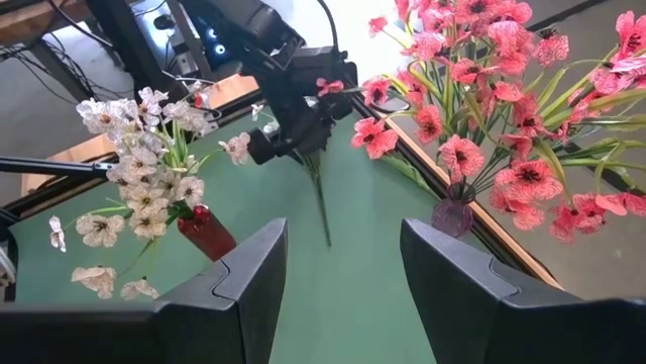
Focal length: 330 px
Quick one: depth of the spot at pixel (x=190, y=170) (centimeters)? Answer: about 35.9cm
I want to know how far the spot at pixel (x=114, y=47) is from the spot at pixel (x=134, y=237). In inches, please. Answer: about 12.9in
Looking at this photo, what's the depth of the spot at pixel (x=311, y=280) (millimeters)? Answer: about 519mm
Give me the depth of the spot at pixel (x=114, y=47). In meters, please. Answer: about 0.503m
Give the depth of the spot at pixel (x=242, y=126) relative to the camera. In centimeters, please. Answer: about 73.0cm
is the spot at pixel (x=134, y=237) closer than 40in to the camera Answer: yes
